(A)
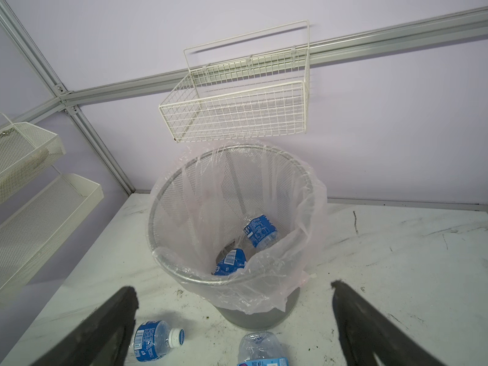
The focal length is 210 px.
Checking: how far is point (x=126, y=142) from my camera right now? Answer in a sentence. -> It's 71.7 cm away.
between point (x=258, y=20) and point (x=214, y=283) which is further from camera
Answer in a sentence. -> Point (x=258, y=20) is farther.
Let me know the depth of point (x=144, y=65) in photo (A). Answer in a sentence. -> I'd estimate 50.6 cm.
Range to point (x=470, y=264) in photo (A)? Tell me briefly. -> About 45.5 cm from the camera.
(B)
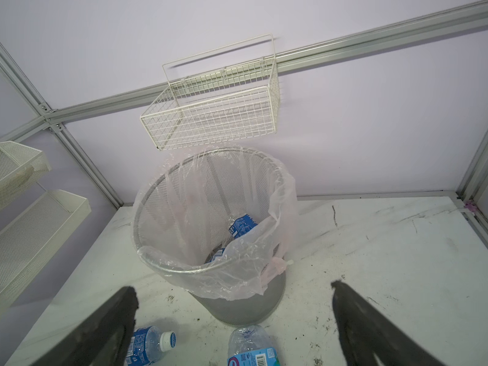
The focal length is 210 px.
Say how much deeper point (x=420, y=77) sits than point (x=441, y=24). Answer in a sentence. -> Point (x=420, y=77) is farther by 6.5 cm.
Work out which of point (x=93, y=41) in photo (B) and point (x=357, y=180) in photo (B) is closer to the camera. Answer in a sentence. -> Point (x=93, y=41) in photo (B) sits closer.
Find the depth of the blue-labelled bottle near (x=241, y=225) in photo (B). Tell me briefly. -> Estimated at 48.5 cm.
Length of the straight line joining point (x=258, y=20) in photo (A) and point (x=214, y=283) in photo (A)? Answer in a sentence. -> It's about 43.6 cm.
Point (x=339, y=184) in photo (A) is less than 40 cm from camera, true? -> No
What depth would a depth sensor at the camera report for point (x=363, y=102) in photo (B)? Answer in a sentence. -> It's roughly 48.4 cm from the lens.
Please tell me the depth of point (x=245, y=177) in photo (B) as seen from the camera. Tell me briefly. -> 45.5 cm.
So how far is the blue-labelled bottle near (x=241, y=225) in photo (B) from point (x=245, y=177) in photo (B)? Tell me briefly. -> Close to 10.8 cm.
